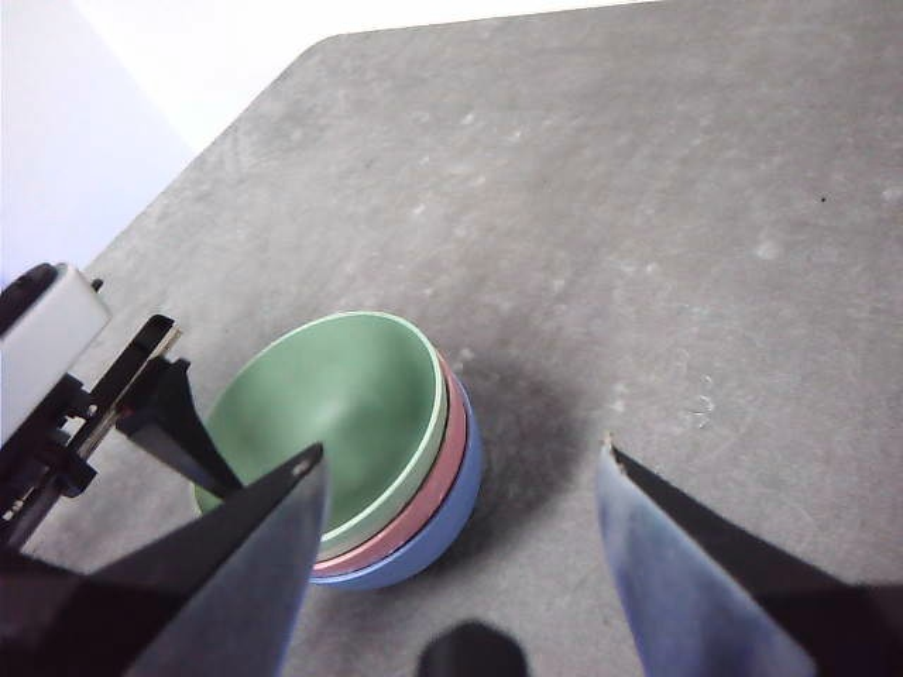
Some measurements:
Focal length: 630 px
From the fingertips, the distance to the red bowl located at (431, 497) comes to 7.8 in.
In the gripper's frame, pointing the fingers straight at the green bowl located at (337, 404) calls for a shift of 3.3 in to the left and 4.8 in down.
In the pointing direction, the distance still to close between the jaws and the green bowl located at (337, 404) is 10.4 in.
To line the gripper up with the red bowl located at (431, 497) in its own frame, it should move 0.6 in to the left and 4.7 in down.
